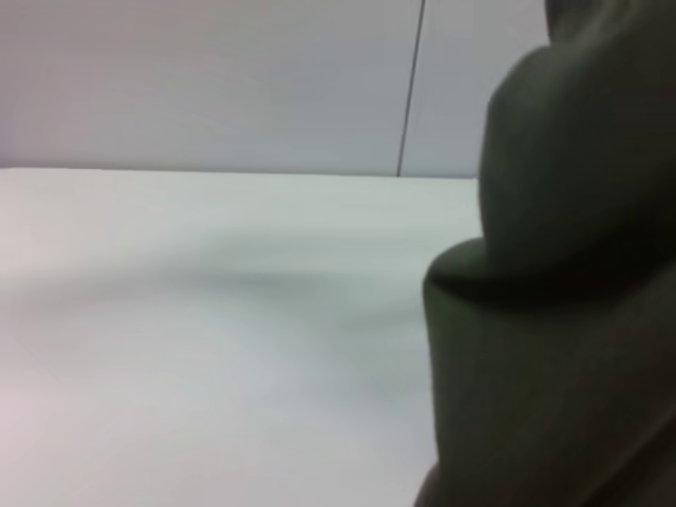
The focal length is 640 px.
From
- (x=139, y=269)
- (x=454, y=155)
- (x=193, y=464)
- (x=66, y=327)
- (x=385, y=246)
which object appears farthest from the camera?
(x=454, y=155)

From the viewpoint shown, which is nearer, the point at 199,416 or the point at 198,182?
the point at 199,416

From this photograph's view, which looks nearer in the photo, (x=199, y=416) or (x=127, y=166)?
(x=199, y=416)

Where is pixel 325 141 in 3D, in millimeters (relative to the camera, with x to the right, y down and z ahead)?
(-19, -116, 644)

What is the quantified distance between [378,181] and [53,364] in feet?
1.273

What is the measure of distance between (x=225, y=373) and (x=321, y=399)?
0.056 metres

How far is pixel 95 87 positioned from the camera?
0.577 metres

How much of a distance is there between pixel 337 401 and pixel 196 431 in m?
0.074

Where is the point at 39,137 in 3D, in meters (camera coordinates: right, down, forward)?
(-0.277, -0.107, 0.588)

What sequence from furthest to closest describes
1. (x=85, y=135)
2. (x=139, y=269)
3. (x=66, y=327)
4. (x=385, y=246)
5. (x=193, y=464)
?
(x=85, y=135)
(x=385, y=246)
(x=139, y=269)
(x=66, y=327)
(x=193, y=464)

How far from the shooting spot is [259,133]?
627 millimetres

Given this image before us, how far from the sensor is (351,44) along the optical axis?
23.91 inches

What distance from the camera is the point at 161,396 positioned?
0.332m

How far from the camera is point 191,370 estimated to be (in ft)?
1.162

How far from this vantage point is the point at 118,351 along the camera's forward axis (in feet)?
1.190

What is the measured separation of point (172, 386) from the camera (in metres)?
0.341

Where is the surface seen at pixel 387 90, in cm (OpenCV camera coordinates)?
(4.2, -16.4, 63.4)

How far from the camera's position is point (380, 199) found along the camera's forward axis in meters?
0.611

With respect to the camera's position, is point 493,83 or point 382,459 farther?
point 493,83

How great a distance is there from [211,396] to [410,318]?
0.484 feet

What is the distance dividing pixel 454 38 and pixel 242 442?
1.522 ft

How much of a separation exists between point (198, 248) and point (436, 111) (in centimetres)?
30.4

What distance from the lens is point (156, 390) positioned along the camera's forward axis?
0.337m
